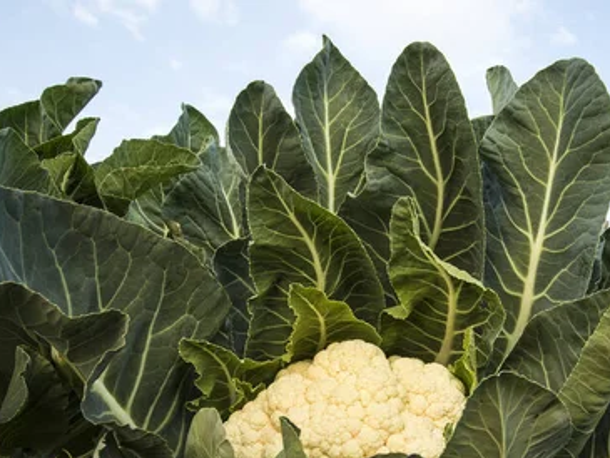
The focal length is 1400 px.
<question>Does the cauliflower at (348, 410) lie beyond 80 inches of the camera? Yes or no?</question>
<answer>No</answer>
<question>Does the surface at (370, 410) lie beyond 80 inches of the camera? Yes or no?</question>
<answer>No</answer>
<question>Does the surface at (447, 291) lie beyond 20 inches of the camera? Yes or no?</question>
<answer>Yes</answer>
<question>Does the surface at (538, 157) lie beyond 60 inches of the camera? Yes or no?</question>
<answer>No</answer>
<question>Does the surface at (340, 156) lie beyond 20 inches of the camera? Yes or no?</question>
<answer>Yes</answer>
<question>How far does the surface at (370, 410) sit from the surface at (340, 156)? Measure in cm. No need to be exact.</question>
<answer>roughly 26 centimetres</answer>
